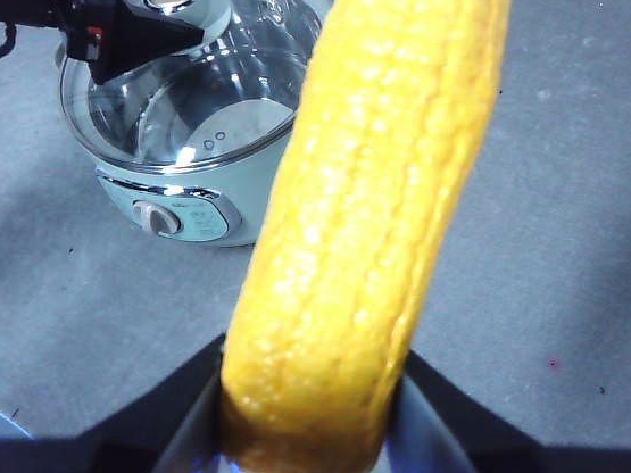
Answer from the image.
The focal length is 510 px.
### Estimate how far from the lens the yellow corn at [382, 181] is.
3.7 in

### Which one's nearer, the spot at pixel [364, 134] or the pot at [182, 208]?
the spot at pixel [364, 134]

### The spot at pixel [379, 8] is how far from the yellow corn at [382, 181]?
1.3 in

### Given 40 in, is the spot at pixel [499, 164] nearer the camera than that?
yes

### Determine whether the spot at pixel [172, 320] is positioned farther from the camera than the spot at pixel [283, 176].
yes

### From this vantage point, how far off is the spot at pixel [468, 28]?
3.8 in

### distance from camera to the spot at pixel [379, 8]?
3.8 in

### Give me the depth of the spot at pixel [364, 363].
3.7 in

